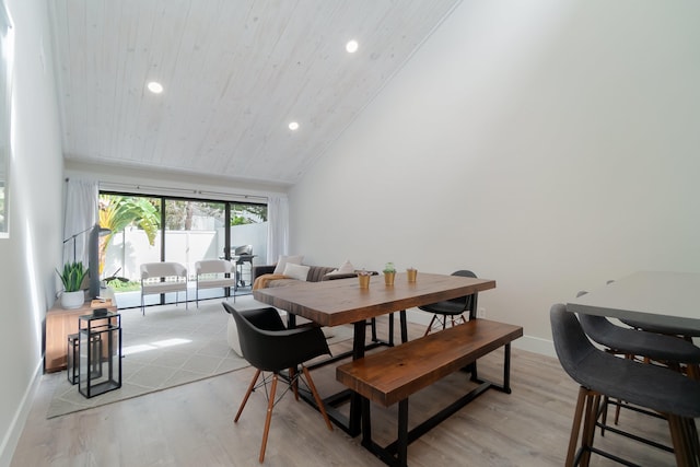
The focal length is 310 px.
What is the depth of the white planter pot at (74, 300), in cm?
287.5
